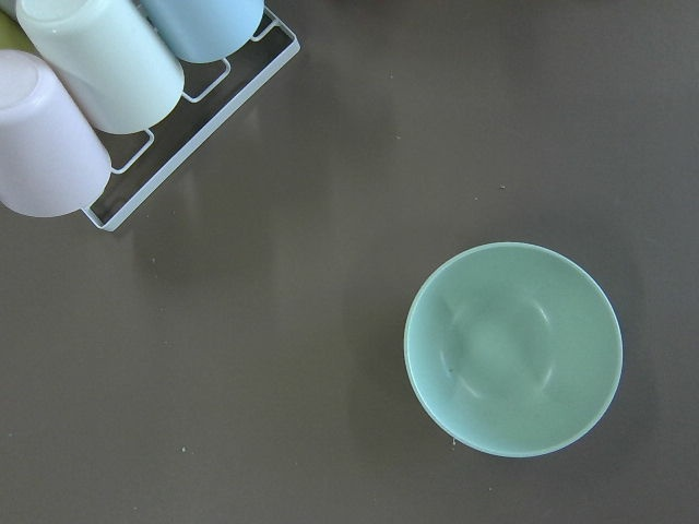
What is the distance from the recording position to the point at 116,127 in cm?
33.4

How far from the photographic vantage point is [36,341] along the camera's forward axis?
1.387ft

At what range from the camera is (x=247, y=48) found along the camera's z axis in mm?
429

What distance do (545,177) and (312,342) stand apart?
0.22 metres

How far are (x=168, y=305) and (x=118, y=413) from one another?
0.309ft

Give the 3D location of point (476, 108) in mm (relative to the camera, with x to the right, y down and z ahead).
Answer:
(100, -124, 402)

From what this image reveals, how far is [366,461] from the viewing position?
1.235ft

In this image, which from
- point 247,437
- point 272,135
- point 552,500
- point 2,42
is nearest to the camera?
point 2,42

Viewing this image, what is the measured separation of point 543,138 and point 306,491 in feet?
1.06

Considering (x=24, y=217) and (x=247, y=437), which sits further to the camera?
(x=24, y=217)

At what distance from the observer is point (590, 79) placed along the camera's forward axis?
1.290 ft

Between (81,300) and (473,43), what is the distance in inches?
15.15

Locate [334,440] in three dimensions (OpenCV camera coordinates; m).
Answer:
(-0.011, 0.132, 0.381)

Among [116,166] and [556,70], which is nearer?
[556,70]

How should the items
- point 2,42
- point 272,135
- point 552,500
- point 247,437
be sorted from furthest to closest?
point 272,135 > point 247,437 > point 552,500 > point 2,42

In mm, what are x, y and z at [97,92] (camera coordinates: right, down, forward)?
(-154, -106, 310)

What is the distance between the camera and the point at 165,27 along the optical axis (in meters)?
0.32

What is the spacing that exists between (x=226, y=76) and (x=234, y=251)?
149mm

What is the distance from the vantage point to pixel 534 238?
1.259 feet

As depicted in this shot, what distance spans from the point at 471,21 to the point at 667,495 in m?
0.38

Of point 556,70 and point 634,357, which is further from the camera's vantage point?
point 556,70

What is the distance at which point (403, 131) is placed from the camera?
0.41m

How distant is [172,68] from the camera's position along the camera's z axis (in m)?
0.34
